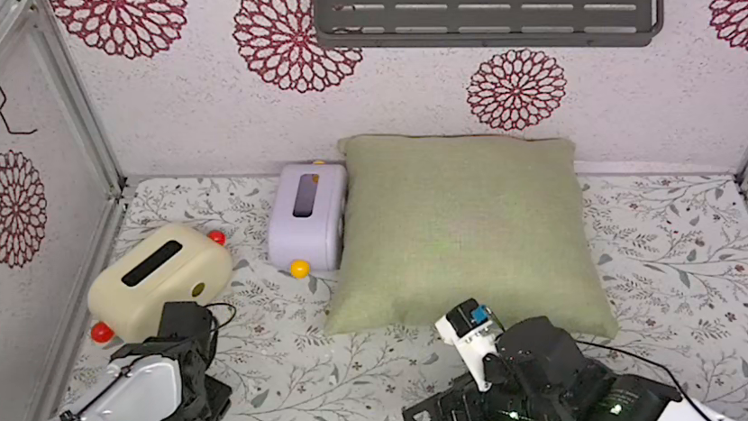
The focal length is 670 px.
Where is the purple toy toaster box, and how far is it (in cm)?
(310, 205), 106.7 cm
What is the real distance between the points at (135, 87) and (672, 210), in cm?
95.5
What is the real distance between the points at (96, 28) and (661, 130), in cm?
97.5
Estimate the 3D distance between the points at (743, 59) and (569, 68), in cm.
28.4
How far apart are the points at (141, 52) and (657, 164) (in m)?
0.938
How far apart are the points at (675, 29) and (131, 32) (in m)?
0.860
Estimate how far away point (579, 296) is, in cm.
95.7
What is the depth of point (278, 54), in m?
1.089
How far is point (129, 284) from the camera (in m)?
0.964
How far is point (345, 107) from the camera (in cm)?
117.1
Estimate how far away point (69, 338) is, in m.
1.073
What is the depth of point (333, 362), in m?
1.001
